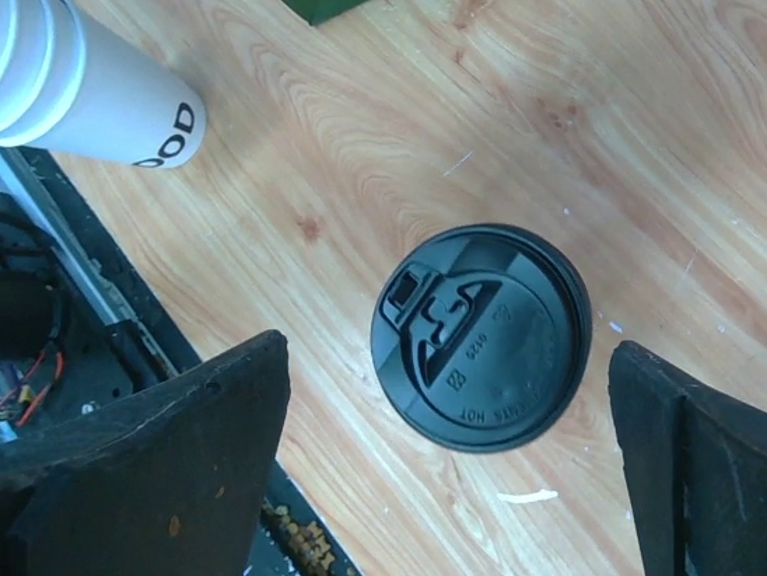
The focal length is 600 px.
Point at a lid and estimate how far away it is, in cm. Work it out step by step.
Location: (483, 320)
Edge pixels: (419, 430), (545, 241)
Apparent span = sqrt((545 - 419)**2 + (430 - 241)**2) = 227 px
True span ~ 8.6 cm
Distance from the camera = focal length * true span / apparent span = 600 * 8.6 / 227 = 22.7 cm
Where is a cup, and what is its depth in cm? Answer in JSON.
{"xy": [25, 74], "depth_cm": 27.7}
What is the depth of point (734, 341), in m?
0.314
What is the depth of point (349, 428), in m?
0.368
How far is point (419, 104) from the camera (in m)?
0.370
